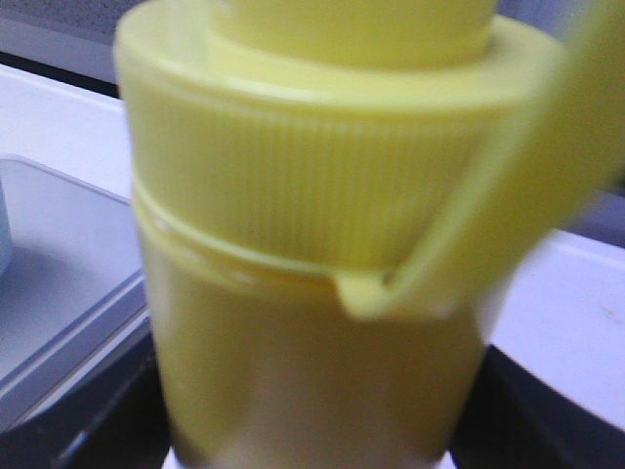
### Distance, point x=193, y=332 to point x=87, y=428 in cm?
2 cm

### Measure point x=476, y=333 to point x=474, y=437, straight line. [cm]
2 cm

### what is distance of point x=560, y=454 to the camera
[cm]
6 cm

### Could you estimate how far point x=476, y=333 is from the camera in cm?
8 cm

### Range to point x=237, y=361 in cm?
7 cm

### What's the camera depth reading for point x=193, y=332 in cm?
7 cm

### Is the separation between point x=474, y=437 and the camera under 3 cm?
no

